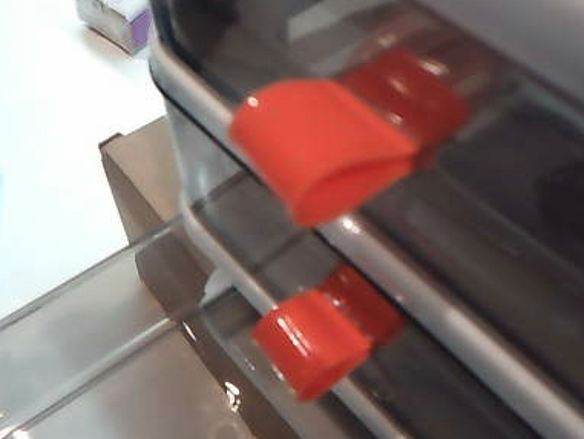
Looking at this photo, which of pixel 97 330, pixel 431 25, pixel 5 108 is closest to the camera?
pixel 431 25

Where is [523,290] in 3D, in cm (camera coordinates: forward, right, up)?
(8.5, 2.7, -0.8)

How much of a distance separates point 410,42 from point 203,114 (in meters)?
0.05

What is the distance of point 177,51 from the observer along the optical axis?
118mm

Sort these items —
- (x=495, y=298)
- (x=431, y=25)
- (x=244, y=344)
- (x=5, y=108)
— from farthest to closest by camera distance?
1. (x=5, y=108)
2. (x=244, y=344)
3. (x=495, y=298)
4. (x=431, y=25)

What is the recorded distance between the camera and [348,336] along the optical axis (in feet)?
0.40

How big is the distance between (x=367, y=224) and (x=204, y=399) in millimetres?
207

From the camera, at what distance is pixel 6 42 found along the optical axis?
0.42 m

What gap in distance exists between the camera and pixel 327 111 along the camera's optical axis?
8.2 cm

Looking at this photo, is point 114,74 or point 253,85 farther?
point 114,74

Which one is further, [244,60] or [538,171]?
[244,60]

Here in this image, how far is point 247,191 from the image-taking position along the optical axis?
13.5cm

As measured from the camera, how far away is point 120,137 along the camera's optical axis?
0.843 ft

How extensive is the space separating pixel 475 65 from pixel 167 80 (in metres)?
0.07

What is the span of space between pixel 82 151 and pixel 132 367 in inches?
5.22

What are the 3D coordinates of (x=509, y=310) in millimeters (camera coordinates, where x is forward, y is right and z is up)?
(89, 27, -11)

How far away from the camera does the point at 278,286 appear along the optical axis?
15.0 centimetres

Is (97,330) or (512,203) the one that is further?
(97,330)

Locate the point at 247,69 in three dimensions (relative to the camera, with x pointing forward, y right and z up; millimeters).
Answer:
(106, -7, 23)

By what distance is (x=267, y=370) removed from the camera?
194 mm

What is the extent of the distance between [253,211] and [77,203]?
0.769ft

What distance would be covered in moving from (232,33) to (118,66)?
12.90 inches

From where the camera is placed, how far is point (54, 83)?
40.1 centimetres
